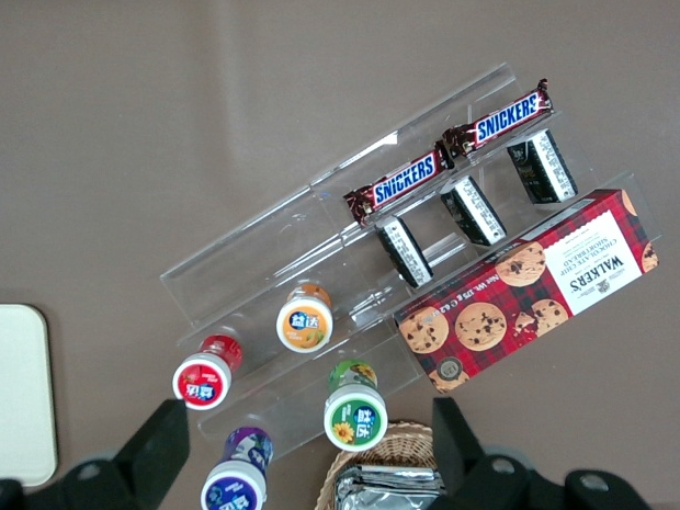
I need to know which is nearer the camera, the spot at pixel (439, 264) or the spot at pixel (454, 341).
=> The spot at pixel (454, 341) is closer to the camera.
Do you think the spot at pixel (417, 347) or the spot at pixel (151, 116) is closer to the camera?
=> The spot at pixel (417, 347) sits closer.
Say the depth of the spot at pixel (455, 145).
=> Close to 465 mm.
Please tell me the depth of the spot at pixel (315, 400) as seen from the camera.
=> The depth is 536 mm.
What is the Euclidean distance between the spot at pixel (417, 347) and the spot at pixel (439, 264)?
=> It comes to 175 mm.
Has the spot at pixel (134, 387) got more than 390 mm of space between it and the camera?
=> yes
